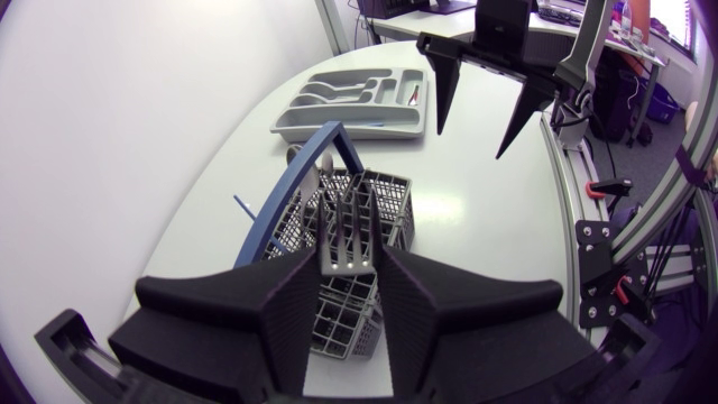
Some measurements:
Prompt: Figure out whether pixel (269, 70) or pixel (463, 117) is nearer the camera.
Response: pixel (463, 117)

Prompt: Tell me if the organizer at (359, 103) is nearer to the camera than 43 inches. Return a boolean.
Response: true

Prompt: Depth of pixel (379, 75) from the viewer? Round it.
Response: 27 inches

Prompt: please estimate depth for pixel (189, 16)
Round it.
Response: 21 inches

